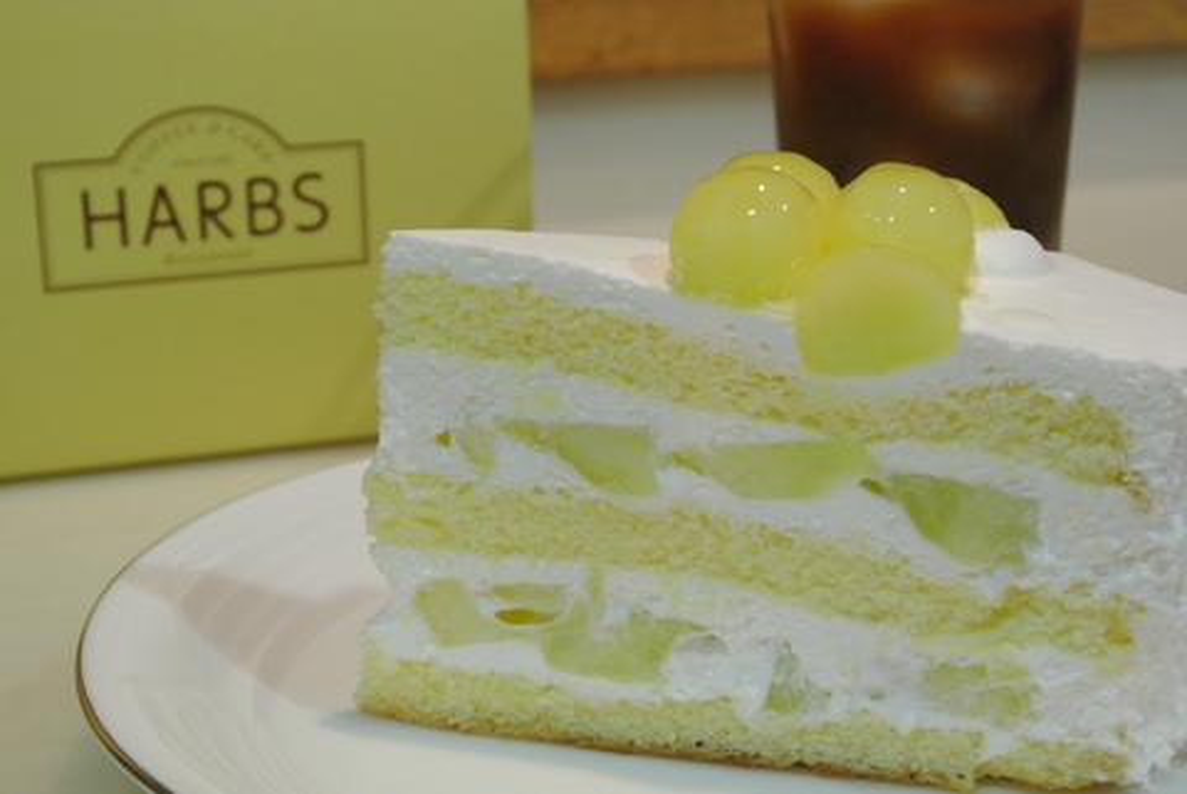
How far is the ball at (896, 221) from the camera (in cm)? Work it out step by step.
Edges: (832, 206), (974, 253)
Real size ~ 2.5 cm
Size in the image = sqrt((974 - 832)**2 + (253 - 206)**2) = 150 px
Focal length ~ 2240 px
Depth = focal length * real size / size in the image = 2240 * 2.5 / 150 = 37.3 cm
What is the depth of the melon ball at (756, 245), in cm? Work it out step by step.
Edges: (668, 237), (825, 236)
Real size ~ 2.5 cm
Size in the image = sqrt((825 - 668)**2 + (237 - 236)**2) = 157 px
Depth = focal length * real size / size in the image = 2240 * 2.5 / 157 = 35.7 cm
